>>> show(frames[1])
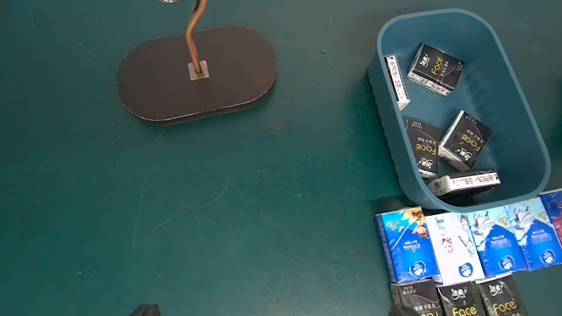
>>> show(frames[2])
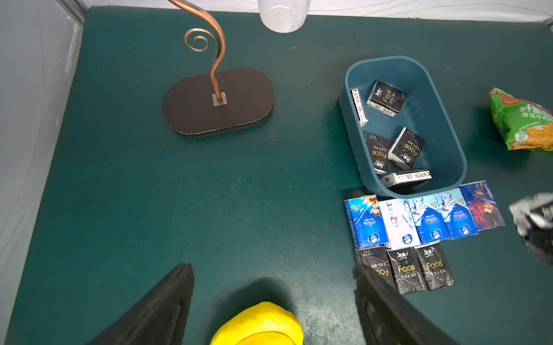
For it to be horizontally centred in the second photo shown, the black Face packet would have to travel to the left.
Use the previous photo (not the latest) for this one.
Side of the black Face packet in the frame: right.
